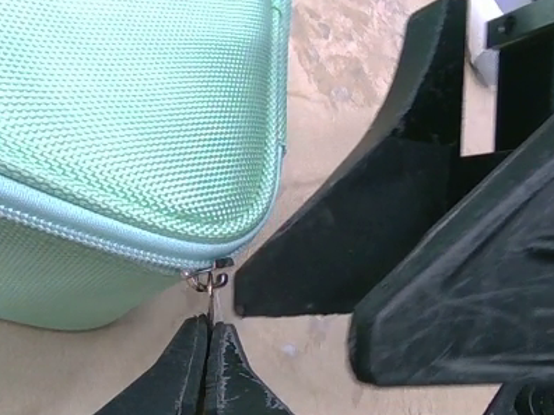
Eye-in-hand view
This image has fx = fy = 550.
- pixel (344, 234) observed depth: 15.8 centimetres
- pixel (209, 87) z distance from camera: 15.5 centimetres
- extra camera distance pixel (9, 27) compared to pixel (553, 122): 2.0 centimetres
